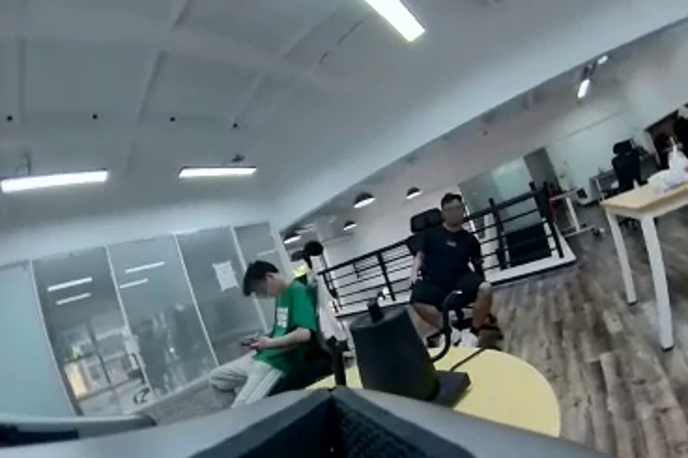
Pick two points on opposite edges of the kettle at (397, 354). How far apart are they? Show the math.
Physical size: about 11.9 cm
Edge pixels: (358, 364), (425, 347)
Size in pixels = sqrt((425 - 358)^2 + (364 - 347)^2) = 69 px
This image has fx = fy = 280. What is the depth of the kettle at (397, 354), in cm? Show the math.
Depth = focal length * physical size / size in pixels = 280 * 11.9 / 69 = 48.3 cm
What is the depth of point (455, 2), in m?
2.626
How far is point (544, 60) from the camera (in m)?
2.481
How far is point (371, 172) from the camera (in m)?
4.338
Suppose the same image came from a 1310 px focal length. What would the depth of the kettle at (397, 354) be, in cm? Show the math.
Depth = focal length * physical size / size in pixels = 1310 * 11.9 / 69 = 225.9 cm
